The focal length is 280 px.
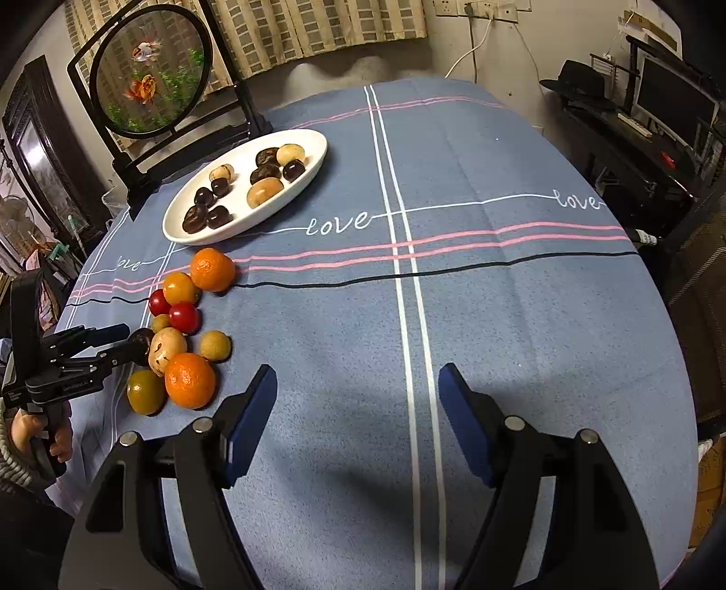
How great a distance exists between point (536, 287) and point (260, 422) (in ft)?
0.619

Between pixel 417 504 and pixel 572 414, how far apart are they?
0.105 m

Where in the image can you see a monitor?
[676,109]

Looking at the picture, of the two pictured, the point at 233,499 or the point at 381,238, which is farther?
the point at 381,238

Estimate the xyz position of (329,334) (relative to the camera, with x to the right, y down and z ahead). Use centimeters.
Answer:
(-2.2, 2.7, 19.7)

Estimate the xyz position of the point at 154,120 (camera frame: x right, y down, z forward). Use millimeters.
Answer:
(-415, -356, 360)

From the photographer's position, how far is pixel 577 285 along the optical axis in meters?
0.162

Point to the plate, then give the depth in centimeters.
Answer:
[173,223], 32.1 centimeters

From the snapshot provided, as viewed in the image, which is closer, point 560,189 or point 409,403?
point 409,403

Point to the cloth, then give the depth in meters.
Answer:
[499, 318], 0.168 meters

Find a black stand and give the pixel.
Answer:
[150,77]

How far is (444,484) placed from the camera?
0.122 meters

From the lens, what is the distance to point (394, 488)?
0.419ft

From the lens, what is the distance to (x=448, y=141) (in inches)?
11.67

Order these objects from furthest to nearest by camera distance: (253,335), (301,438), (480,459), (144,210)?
(144,210) > (253,335) > (301,438) > (480,459)

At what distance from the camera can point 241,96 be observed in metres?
0.372

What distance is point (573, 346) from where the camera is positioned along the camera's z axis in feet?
0.466

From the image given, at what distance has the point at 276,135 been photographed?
389 mm

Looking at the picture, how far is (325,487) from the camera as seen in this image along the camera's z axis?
136mm

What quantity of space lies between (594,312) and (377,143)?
0.315 m

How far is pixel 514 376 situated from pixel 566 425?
49 mm
